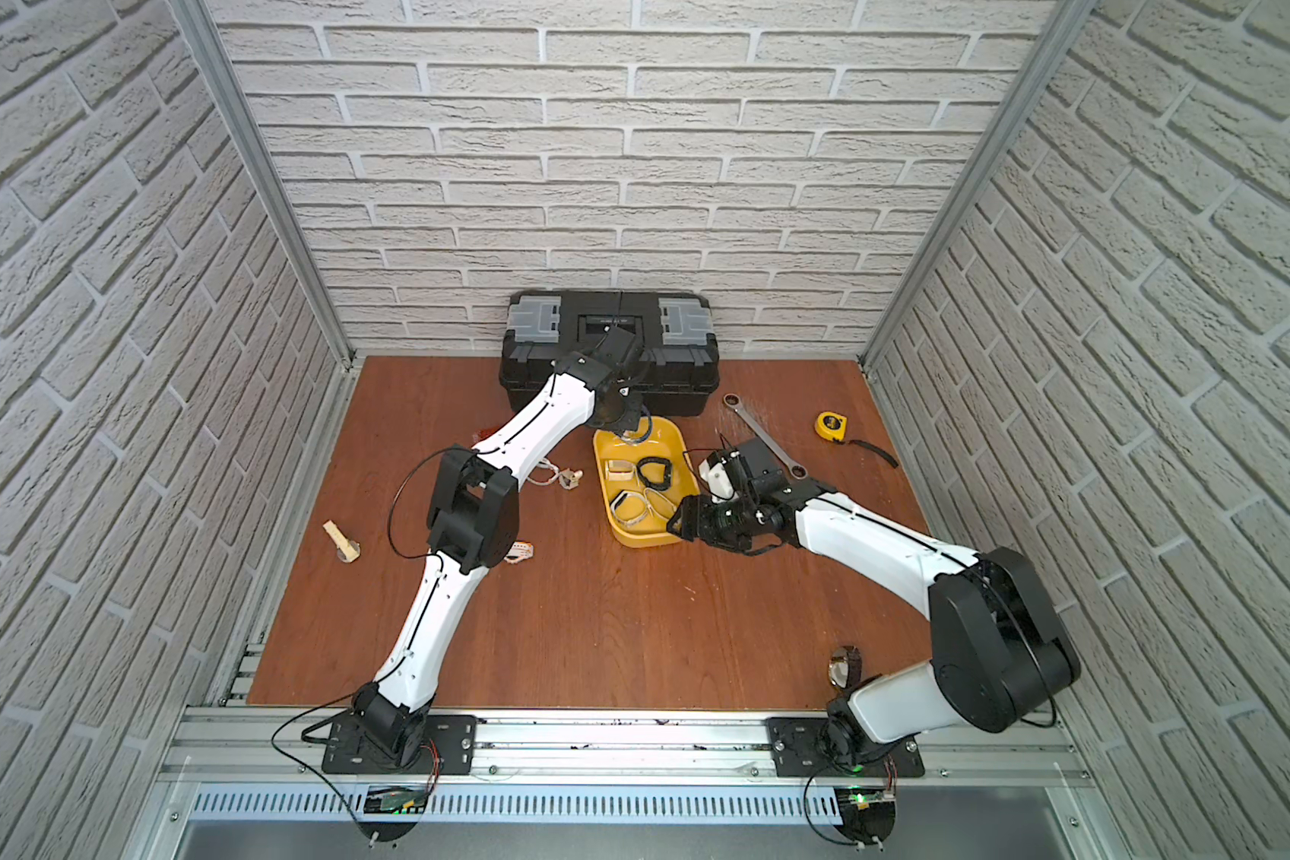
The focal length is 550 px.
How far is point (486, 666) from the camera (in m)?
0.82
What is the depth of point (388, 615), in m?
0.87
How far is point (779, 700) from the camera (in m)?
0.80
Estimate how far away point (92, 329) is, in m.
0.61
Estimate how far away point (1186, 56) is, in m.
0.61
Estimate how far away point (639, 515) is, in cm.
97.0
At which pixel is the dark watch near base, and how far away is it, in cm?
(845, 666), 77.7 cm
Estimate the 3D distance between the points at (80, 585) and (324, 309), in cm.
66.7
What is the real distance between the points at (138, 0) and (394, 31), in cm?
30.2
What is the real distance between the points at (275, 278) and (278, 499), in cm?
40.5
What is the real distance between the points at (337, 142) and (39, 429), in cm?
59.6
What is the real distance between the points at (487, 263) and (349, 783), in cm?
87.4
